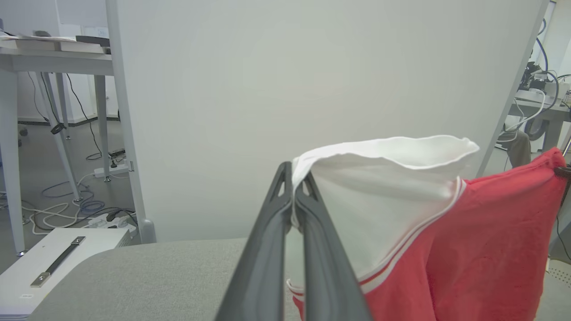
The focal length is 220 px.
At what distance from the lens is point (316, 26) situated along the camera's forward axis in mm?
564

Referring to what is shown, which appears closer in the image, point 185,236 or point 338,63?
point 338,63

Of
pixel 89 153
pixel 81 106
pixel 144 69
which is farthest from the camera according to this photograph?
pixel 81 106

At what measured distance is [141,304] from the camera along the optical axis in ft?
1.16

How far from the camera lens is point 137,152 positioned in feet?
2.10

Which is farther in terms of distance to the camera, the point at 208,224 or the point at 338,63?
the point at 208,224

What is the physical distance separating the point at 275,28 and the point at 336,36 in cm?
16.3

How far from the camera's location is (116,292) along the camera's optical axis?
0.37 m

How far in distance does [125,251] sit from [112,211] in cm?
83.2

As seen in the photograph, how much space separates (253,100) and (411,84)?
1.542 ft

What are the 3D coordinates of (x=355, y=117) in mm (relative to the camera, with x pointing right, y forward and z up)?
(216, 663, 108)

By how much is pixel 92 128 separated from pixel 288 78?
2721 millimetres

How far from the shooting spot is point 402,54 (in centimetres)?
60.9

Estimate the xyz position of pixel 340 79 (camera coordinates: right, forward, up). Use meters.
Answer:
(0.160, 0.619, 0.210)

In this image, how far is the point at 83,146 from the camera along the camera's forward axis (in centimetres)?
187.4

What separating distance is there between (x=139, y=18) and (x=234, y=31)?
231mm

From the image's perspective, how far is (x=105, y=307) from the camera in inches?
13.52

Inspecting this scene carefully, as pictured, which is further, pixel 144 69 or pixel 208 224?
pixel 208 224

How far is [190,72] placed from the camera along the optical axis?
573 mm

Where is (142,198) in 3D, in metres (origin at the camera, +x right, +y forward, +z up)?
(-0.464, 0.698, -0.147)

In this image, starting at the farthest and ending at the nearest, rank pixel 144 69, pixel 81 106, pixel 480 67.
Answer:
pixel 81 106, pixel 480 67, pixel 144 69

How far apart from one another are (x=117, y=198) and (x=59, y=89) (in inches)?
54.80

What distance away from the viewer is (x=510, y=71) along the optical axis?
0.65 meters
